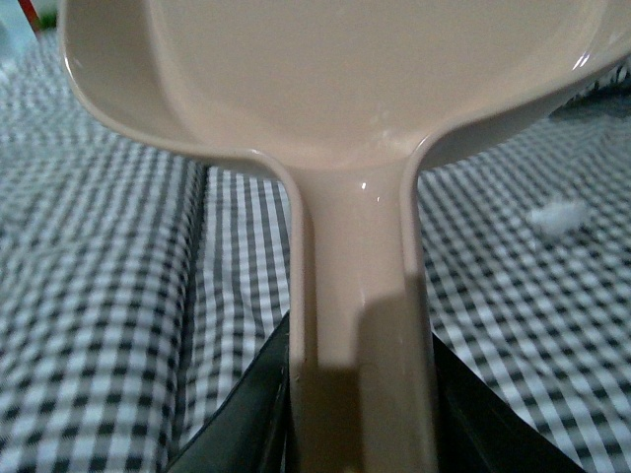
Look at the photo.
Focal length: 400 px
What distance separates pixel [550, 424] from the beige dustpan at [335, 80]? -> The Euclidean distance from pixel [550, 424] to the beige dustpan at [335, 80] measures 318 millimetres.
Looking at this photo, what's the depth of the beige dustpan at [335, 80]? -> The beige dustpan at [335, 80] appears at a camera distance of 166 millimetres.
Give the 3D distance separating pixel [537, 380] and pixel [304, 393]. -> Between pixel [537, 380] and pixel [304, 393], the distance is 349 millimetres.
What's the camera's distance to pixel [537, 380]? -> The camera sees pixel [537, 380] at a depth of 346 millimetres.
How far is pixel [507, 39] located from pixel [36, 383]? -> Between pixel [507, 39] and pixel [36, 383], the distance is 381 millimetres.
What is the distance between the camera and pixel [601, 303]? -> In camera coordinates, pixel [601, 303] has a depth of 409 millimetres.
